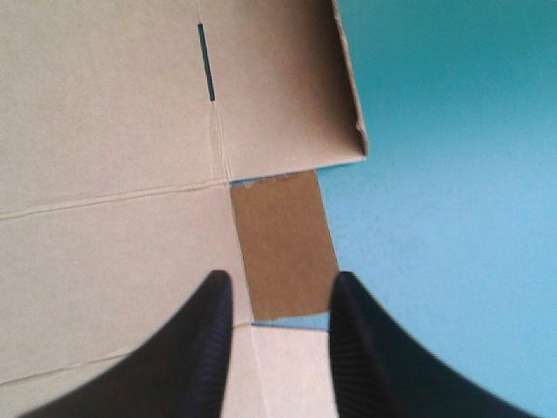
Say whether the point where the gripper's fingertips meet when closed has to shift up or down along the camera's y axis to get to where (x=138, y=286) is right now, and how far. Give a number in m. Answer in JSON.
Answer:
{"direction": "down", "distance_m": 0.031}

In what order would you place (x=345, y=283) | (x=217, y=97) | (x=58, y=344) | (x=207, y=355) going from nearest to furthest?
(x=207, y=355) < (x=345, y=283) < (x=58, y=344) < (x=217, y=97)

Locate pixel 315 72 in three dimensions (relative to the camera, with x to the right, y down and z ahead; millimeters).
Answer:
(29, -90, 333)

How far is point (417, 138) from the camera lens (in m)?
0.35

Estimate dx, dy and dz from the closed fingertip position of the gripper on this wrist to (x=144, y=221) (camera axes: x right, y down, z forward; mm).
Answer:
(-89, -10, 163)

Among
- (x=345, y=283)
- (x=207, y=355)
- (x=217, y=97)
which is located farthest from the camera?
(x=217, y=97)

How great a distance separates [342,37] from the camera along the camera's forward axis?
33.6cm

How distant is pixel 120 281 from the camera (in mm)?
277

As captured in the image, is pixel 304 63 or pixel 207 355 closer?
pixel 207 355

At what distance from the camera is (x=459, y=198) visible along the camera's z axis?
35.1cm

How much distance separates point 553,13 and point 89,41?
0.40 meters

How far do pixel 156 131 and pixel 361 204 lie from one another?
0.16m

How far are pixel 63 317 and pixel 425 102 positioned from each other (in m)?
0.31

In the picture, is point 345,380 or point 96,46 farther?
point 96,46

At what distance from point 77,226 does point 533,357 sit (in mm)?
359

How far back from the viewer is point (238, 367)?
29.0 centimetres

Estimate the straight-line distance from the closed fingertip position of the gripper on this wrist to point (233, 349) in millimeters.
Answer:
187

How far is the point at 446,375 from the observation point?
73mm

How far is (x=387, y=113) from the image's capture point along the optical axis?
1.132ft

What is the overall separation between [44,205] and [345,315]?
23.5cm

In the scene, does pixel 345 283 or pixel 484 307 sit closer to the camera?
pixel 345 283

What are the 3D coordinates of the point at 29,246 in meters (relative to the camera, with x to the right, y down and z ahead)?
(-0.152, 0.035, 0.266)

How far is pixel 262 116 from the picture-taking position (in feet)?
1.04

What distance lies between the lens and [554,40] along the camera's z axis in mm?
398

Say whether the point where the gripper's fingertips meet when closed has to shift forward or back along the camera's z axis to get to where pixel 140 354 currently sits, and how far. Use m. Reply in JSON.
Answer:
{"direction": "back", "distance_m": 0.045}

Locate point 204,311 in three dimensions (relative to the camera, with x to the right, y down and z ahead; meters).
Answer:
(-0.016, 0.027, 0.094)

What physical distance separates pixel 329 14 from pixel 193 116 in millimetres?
139
